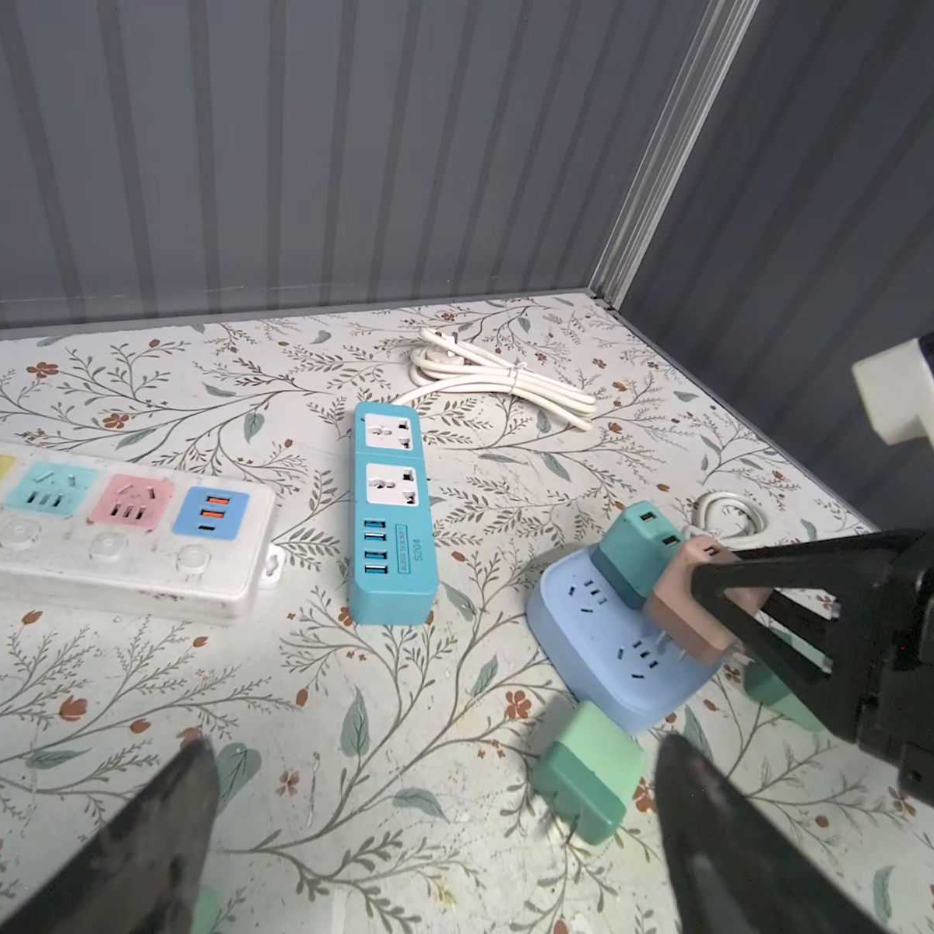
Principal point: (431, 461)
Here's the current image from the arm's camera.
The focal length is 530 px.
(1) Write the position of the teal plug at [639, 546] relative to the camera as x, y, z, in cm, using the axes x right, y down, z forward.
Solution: (11.5, 4.2, 29.6)
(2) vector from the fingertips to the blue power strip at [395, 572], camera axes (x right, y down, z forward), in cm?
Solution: (-2.2, 0.5, 20.4)
